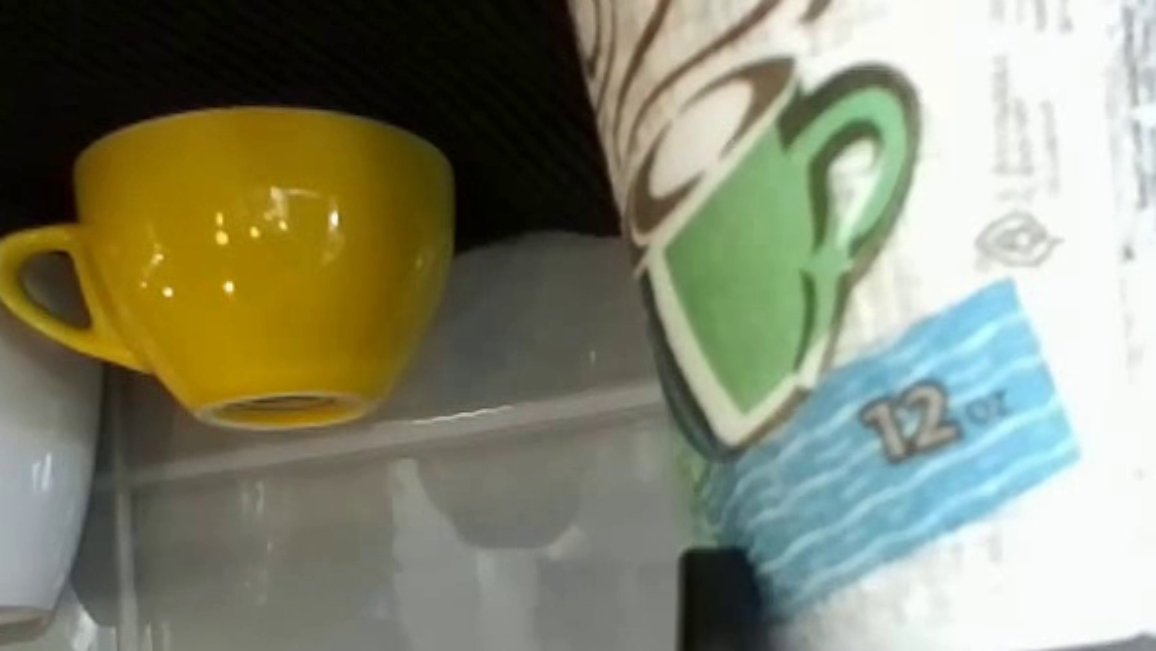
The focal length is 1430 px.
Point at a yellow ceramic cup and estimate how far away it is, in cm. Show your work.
Pixel: (258, 245)
Opposite edges: (82, 156), (422, 337)
Apparent size = sqrt((422 - 82)^2 + (337 - 156)^2) = 385 px
Physical size: about 8.8 cm
Depth = focal length * physical size / apparent size = 1430 * 8.8 / 385 = 32.7 cm
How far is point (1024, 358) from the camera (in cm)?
14.4
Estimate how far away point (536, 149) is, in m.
0.365
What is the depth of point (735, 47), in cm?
14.5
